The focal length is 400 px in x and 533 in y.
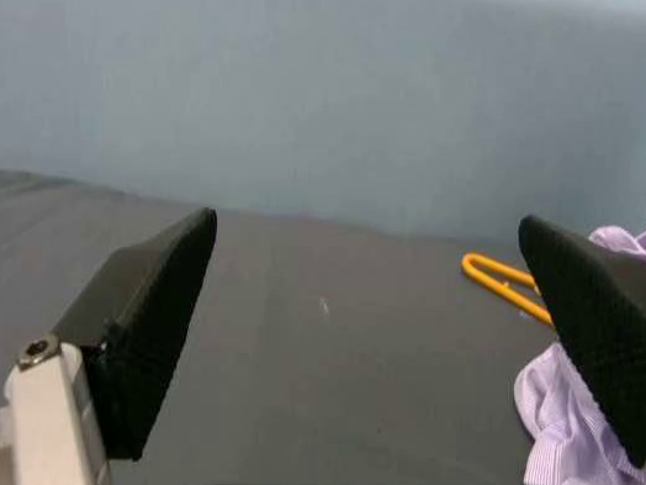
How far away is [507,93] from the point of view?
0.693 m

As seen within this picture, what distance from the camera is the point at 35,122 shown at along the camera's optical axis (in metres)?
0.733

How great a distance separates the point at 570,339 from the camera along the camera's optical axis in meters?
0.105

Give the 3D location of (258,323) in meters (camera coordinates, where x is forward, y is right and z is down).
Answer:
(0.443, -0.071, 0.067)

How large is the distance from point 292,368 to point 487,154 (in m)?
0.516

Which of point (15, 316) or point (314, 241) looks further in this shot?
point (314, 241)

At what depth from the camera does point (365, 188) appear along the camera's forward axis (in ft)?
2.473

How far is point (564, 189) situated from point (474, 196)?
168 millimetres

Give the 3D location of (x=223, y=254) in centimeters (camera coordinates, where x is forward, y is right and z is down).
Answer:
(55.1, -13.5, 1.2)

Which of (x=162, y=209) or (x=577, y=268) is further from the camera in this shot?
(x=162, y=209)

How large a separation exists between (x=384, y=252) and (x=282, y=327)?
0.711 ft

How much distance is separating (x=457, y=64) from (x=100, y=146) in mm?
661

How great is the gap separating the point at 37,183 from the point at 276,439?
636mm

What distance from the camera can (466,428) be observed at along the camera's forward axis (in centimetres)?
36.4

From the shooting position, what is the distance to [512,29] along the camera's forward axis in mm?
663

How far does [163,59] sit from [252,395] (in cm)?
52.8

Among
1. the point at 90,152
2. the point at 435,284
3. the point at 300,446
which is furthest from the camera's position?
the point at 90,152

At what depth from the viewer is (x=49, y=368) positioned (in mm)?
74

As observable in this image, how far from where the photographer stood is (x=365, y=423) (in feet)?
1.169

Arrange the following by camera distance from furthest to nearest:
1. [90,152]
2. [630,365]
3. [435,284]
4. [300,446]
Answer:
1. [90,152]
2. [435,284]
3. [300,446]
4. [630,365]

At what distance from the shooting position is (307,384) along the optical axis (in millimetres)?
383

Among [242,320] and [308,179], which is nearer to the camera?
[242,320]

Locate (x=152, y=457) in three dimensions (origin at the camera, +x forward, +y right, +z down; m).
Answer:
(0.321, -0.134, 0.127)
